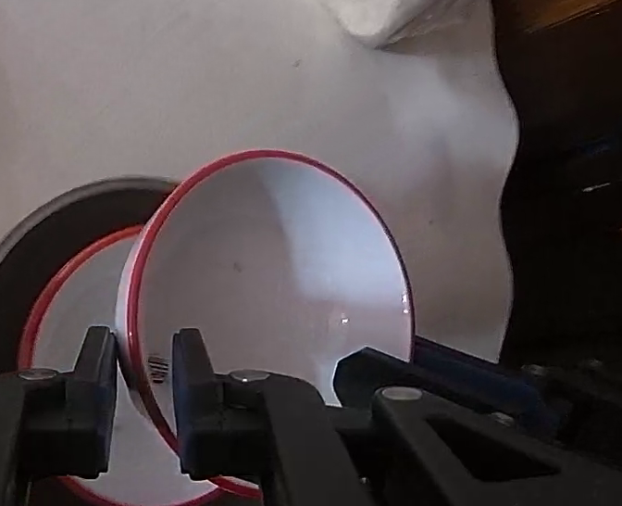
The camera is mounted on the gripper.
(1) Depth of pixel x=95, y=228 minus depth of pixel x=199, y=415, in centimeters?
Solution: Close to 7.9 centimeters.
(2) depth of pixel x=363, y=112
(in centimeters)
Solution: It's 33.6 centimeters away.
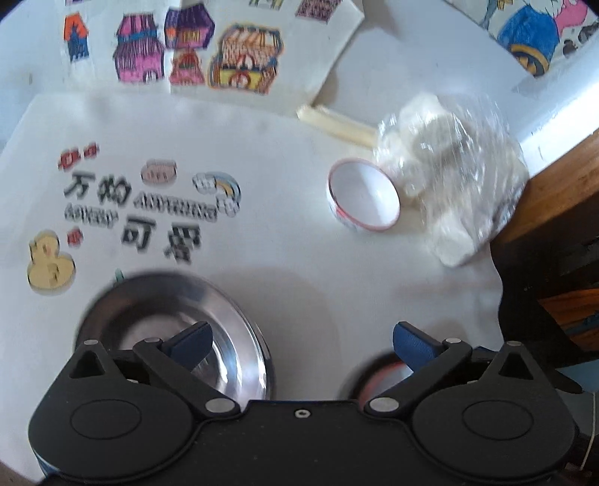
(3) Depth of pixel x=388, y=238 minus depth of pixel x=327, y=346, in centimeters?
Solution: Close to 6.7 centimeters.
(4) depth of pixel x=69, y=209
(in centimeters)
Solution: It's 21.2 centimeters away.
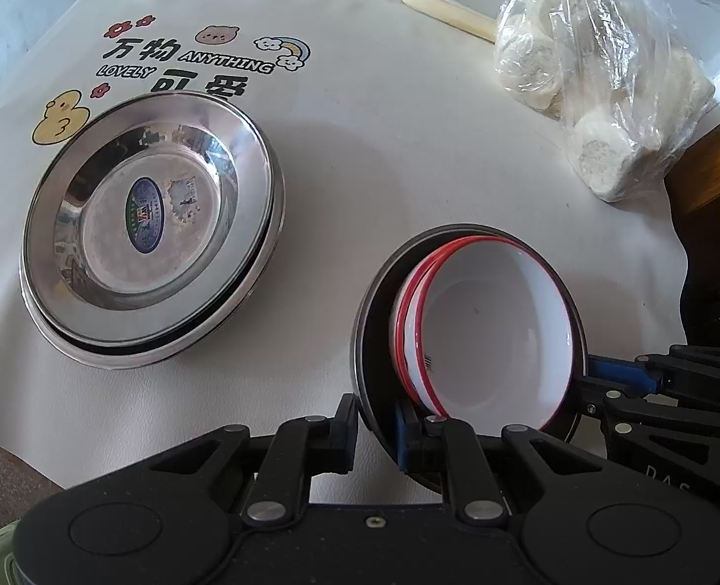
(5) Depth of pixel x=448, y=42 minus depth of pixel x=429, y=213, in centimeters?
Solution: Close to 6.6 centimeters.
(6) depth of pixel x=330, y=321
(in centimeters)
Solution: It's 19.9 centimeters away.
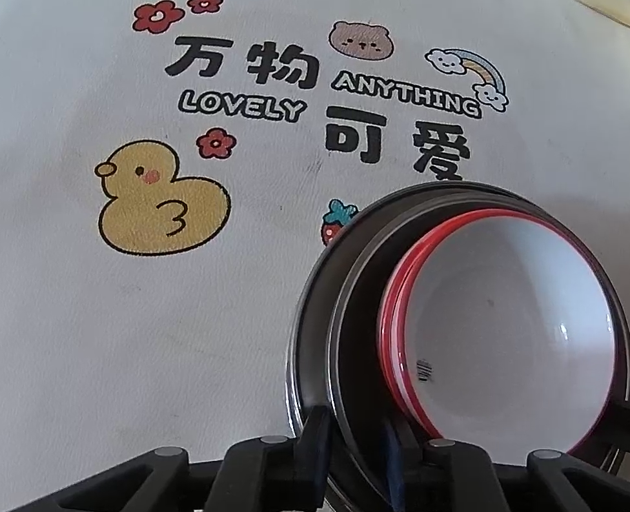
(7) Depth of pixel x=6, y=137 minus depth of pixel x=180, y=409, in centimeters?
Solution: Close to 3.1 centimeters.
(8) depth of pixel x=530, y=178
(in centimeters)
Solution: It's 25.5 centimeters away.
